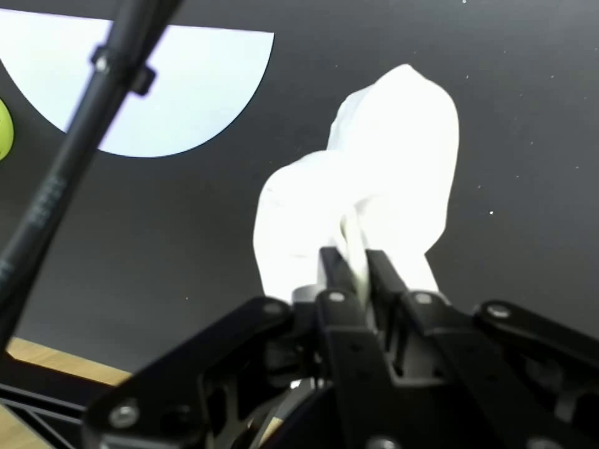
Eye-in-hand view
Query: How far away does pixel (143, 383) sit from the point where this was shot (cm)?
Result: I'd say 9.0 centimeters.
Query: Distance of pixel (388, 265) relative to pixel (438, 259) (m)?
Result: Roughly 0.340 meters in a straight line.
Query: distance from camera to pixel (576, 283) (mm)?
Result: The depth is 480 millimeters.
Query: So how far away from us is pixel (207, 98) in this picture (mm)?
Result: It's 415 millimeters away.
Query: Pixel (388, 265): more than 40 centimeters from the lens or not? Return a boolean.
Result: False
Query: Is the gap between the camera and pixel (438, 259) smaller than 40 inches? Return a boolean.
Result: True
